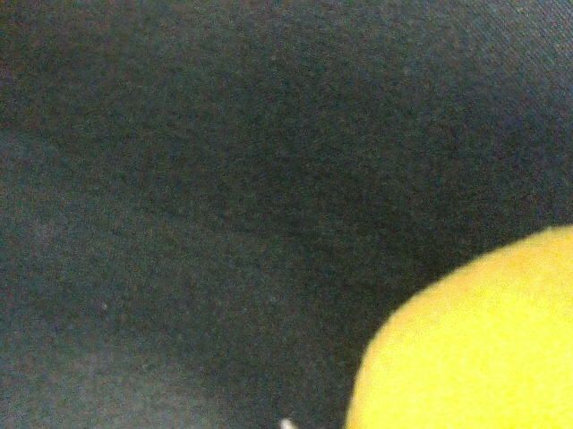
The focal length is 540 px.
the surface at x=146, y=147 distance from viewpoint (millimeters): 96
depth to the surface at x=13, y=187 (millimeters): 96
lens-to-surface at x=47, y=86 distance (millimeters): 96
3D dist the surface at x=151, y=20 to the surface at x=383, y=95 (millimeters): 42
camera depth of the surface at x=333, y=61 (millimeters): 95
